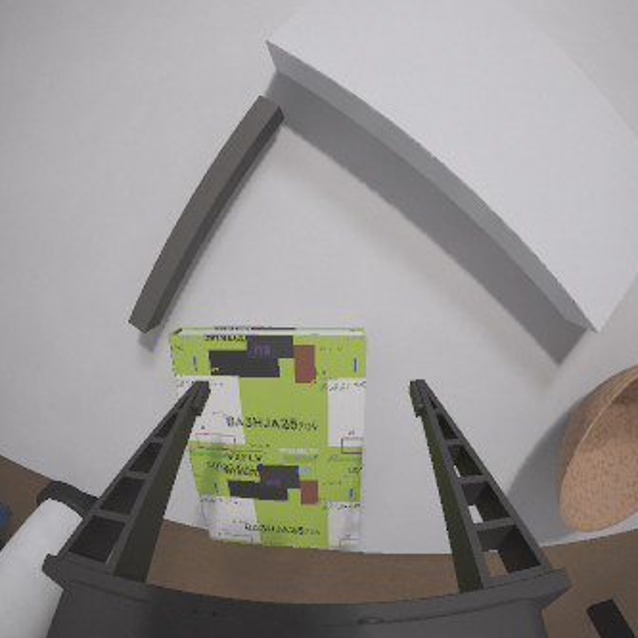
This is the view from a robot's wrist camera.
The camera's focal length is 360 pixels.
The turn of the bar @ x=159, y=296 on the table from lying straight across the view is 56 degrees.
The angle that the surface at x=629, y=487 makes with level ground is 58 degrees.
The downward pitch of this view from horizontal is 76 degrees.
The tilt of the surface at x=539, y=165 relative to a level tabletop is 0 degrees.
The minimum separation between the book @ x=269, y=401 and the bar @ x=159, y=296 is 13mm.
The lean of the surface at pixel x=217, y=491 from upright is 90 degrees.
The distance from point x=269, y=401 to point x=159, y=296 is 91mm.
